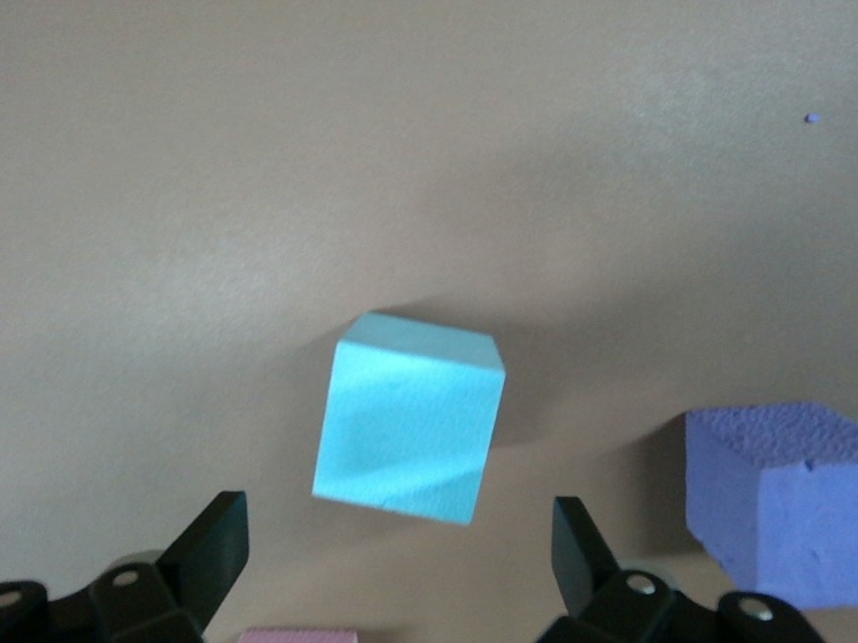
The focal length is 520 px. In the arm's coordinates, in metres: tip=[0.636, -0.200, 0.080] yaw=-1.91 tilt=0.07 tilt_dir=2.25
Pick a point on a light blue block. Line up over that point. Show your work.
Light blue block: at (409, 417)
Spot straight below the gripper: (407, 489)
Offset right in the image ~ 0.002 m
Offset up in the image ~ 0.027 m
Image right, in the arm's axes = (cos(yaw), sin(yaw)) = (cos(-1.91), sin(-1.91)) = (-0.333, -0.943)
Image up, in the arm's axes = (-sin(yaw), cos(yaw)) = (0.943, -0.333)
Move = offset right * image right + offset up * image up = 0.002 * (-0.333, -0.943) + 0.027 * (0.943, -0.333) = (0.025, -0.011) m
Goal = tip + move = (0.636, -0.200) + (0.025, -0.011) = (0.661, -0.211) m
Distance to move = sqrt(0.025**2 + (-0.011)**2) = 0.027 m
Lined up already (within 0.02 m)? 0.027 >= 0.02, so no
